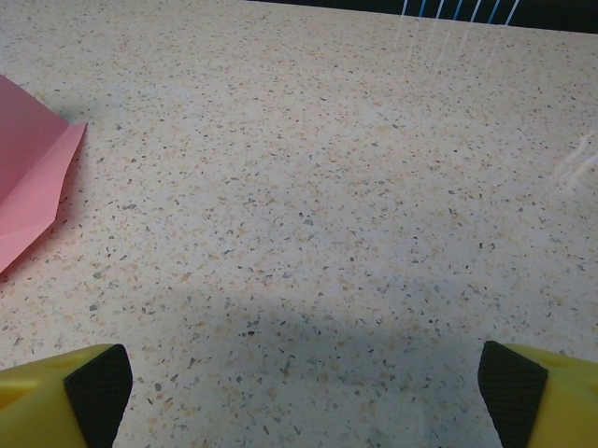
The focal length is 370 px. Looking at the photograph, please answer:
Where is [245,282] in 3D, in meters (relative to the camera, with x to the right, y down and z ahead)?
(-0.027, 0.027, 0.180)

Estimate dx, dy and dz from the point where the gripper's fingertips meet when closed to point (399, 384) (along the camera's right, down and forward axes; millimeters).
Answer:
(40, 31, 61)

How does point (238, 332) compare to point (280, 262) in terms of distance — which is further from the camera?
point (280, 262)

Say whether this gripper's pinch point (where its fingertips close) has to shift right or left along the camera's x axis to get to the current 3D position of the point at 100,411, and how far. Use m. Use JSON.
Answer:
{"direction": "left", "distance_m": 0.046}

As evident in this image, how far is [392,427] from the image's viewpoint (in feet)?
0.471

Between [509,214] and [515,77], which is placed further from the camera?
[515,77]

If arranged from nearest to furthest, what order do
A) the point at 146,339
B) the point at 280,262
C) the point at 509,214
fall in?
the point at 146,339
the point at 280,262
the point at 509,214

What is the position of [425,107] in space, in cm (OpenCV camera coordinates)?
(9.4, -9.0, 27.4)

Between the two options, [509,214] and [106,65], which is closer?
[509,214]

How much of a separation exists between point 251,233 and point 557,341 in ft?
0.513

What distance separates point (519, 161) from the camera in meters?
0.241

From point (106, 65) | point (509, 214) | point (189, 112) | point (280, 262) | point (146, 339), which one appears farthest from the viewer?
point (106, 65)

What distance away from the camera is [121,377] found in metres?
0.090

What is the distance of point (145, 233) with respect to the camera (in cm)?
19.5

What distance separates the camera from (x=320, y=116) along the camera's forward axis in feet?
0.860

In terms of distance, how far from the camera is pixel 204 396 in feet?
0.486

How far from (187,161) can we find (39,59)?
0.183m

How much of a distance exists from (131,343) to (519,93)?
1.065ft

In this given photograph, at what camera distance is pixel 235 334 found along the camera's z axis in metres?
0.164

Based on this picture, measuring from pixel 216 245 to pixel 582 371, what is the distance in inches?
6.20

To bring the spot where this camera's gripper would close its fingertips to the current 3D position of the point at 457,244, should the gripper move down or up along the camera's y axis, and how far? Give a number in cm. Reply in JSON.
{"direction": "up", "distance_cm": 2.6}

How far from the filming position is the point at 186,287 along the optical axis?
0.580 feet

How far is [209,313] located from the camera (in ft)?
0.557

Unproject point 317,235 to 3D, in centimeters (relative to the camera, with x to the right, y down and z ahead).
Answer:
(0.9, 0.4, 19.8)

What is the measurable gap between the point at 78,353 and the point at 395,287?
0.455 ft

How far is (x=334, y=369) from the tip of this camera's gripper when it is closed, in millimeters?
70

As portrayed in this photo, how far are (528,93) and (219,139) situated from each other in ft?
0.811
